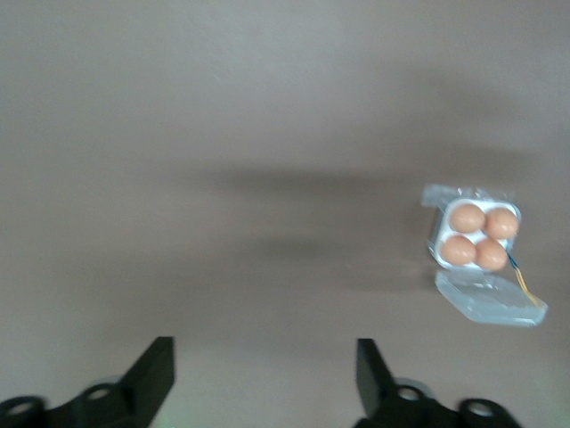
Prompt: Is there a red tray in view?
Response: no

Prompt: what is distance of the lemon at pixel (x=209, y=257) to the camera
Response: not in this picture

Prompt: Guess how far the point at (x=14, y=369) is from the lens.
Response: about 0.54 metres

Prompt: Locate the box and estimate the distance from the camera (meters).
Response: (x=476, y=241), 0.46 metres

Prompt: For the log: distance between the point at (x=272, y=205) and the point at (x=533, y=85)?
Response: about 0.37 metres

